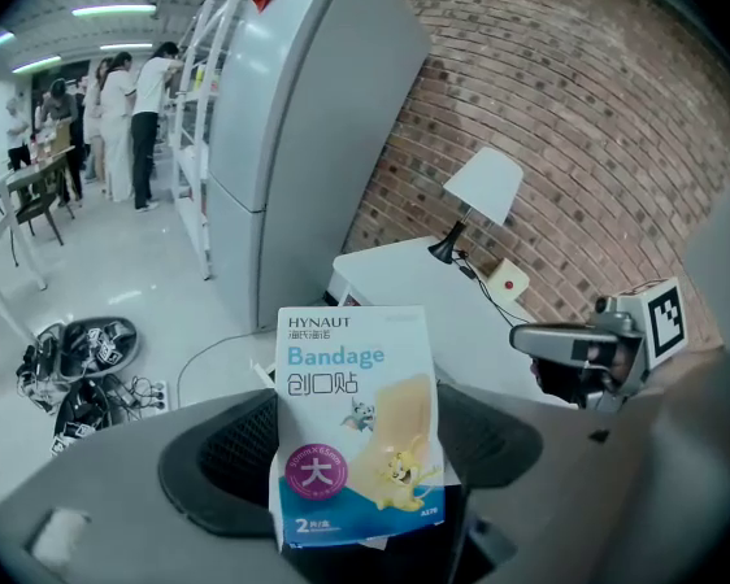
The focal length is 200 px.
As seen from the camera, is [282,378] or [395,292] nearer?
[282,378]

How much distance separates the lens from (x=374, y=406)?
0.272 feet

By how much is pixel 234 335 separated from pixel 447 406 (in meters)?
1.084

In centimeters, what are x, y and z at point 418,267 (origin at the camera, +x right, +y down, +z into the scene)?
(14.4, -6.4, 51.5)

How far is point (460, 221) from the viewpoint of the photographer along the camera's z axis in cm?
58.3

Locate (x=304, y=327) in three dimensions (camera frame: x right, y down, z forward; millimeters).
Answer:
(-29, 17, 92)

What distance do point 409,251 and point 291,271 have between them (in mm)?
546

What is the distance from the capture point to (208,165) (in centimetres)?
60.9

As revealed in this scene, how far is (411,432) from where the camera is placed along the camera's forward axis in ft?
0.265

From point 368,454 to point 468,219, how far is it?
0.850 metres

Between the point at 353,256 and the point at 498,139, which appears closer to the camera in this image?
the point at 353,256

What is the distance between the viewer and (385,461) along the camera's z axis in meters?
0.073

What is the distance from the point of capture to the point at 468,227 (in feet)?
2.400

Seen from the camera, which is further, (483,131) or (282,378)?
(483,131)

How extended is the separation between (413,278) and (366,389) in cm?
39.9

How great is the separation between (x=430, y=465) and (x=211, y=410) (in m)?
0.097

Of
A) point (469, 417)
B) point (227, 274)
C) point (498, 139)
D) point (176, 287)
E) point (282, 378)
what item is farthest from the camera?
point (176, 287)

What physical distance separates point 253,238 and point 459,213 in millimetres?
775

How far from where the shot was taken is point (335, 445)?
0.073 meters

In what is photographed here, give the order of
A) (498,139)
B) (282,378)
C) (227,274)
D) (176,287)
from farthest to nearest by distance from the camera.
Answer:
1. (176,287)
2. (227,274)
3. (498,139)
4. (282,378)

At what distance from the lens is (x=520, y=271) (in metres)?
0.630

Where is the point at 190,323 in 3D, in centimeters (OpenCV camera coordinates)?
(-91.0, 16.6, 80.8)

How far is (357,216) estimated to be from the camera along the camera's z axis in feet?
3.325
